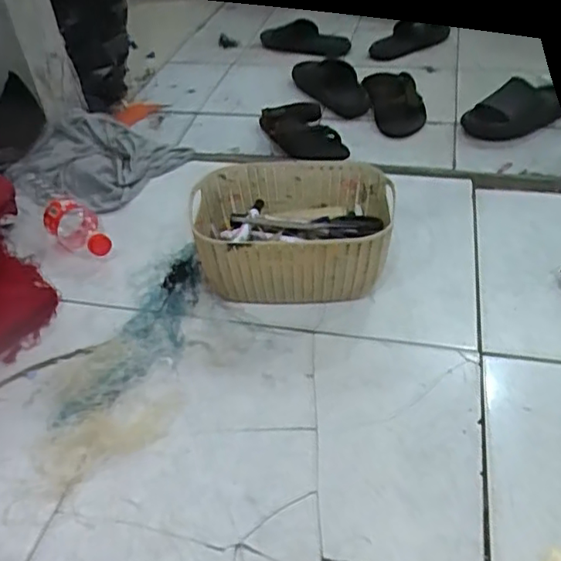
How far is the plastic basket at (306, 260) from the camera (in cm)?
79.1
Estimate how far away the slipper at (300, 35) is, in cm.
158.8
